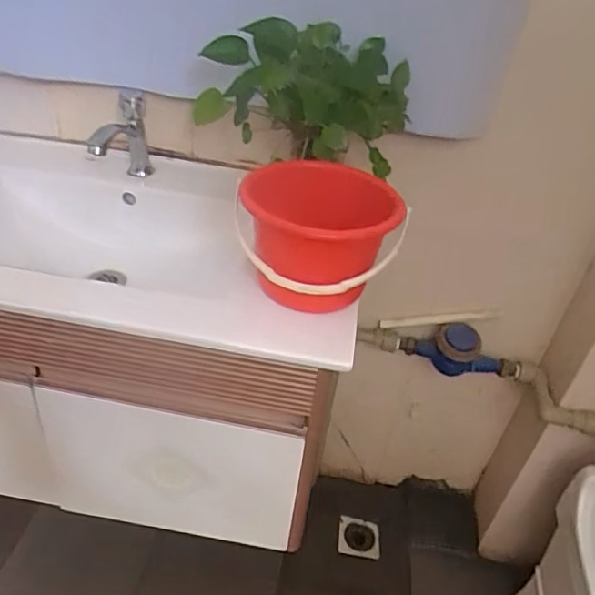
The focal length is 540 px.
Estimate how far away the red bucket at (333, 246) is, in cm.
67.3
